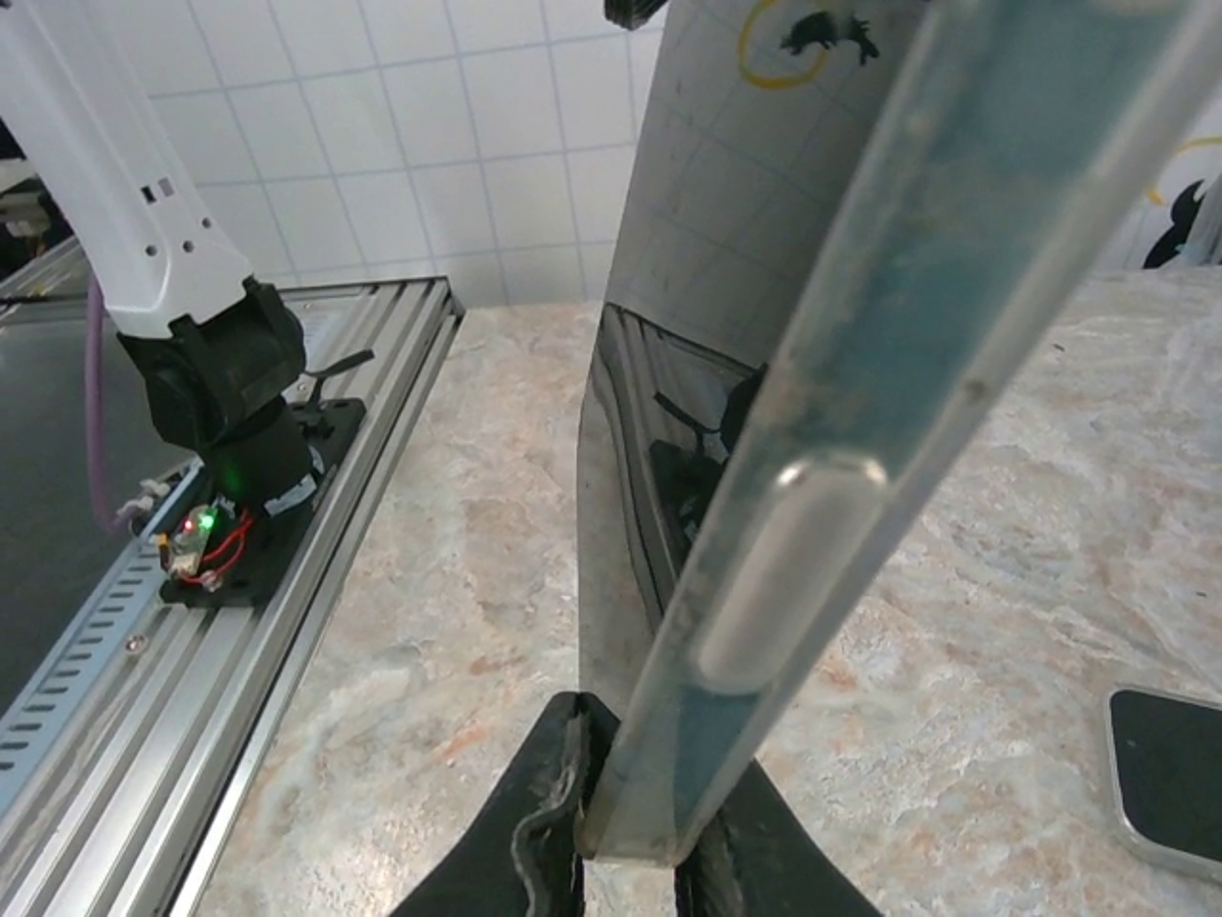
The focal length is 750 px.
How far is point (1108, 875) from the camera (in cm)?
28.5
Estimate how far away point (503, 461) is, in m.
0.520
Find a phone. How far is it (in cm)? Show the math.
Pixel: (1165, 736)
Edges: (1164, 694), (1164, 866)
Apparent size = 866 − 694 = 172 px
Real size ≈ 7.2 cm
Distance = focal length × real size ÷ apparent size = 750 × 7.2 ÷ 172 = 31.4 cm
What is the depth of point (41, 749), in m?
0.379
